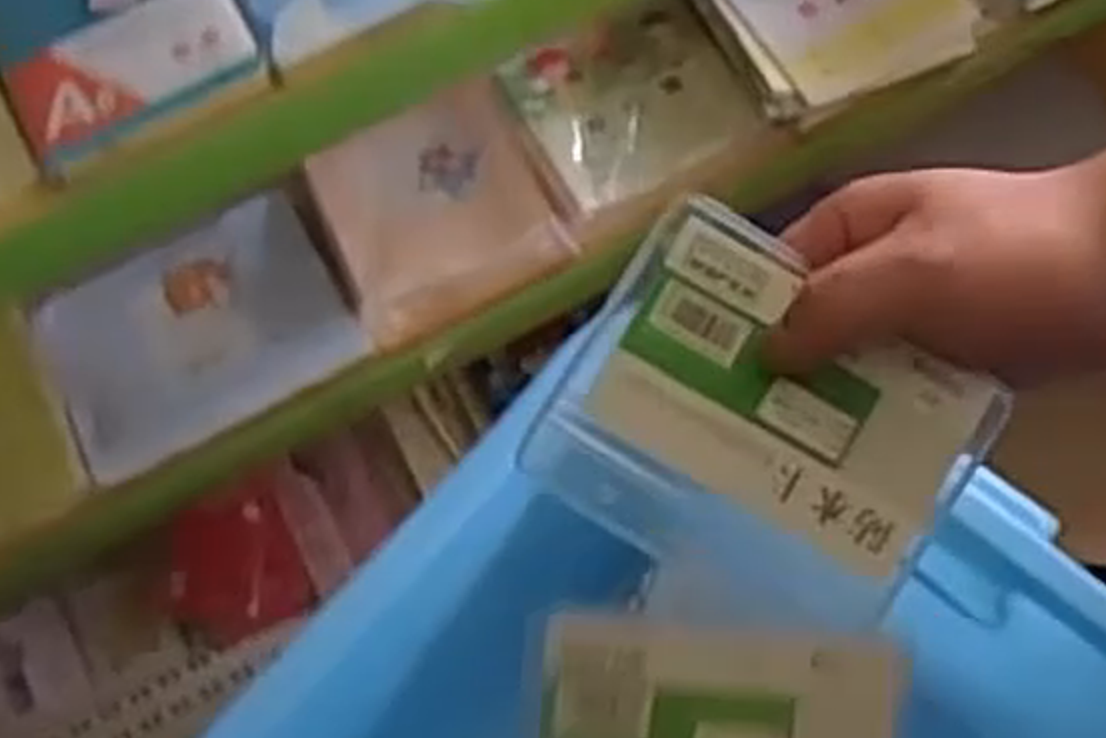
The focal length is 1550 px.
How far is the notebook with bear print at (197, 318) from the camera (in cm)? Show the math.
Endpoints: (57, 403), (331, 269)
True span ~ 19.3 cm
Apparent span = sqrt((331 - 57)**2 + (403 - 269)**2) = 305 px
Depth = focal length * true span / apparent span = 1550 * 19.3 / 305 = 98.1 cm
